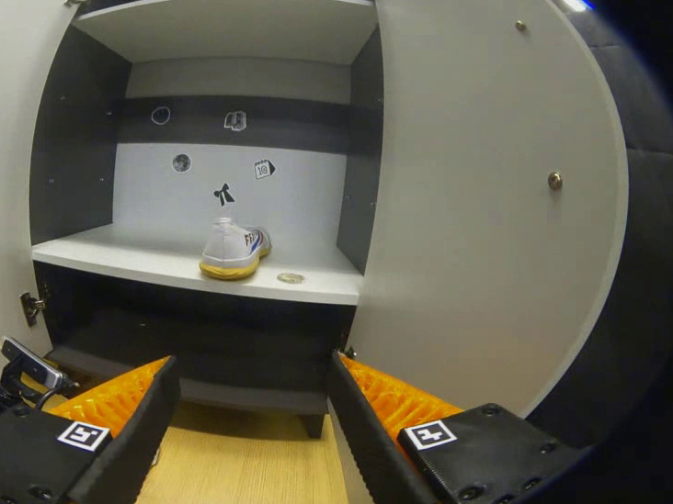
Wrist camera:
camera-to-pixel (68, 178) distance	31.2 centimeters
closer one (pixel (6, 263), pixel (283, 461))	Pixel (6, 263)
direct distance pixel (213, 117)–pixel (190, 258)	32.6 centimeters
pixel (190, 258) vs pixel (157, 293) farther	Pixel (157, 293)
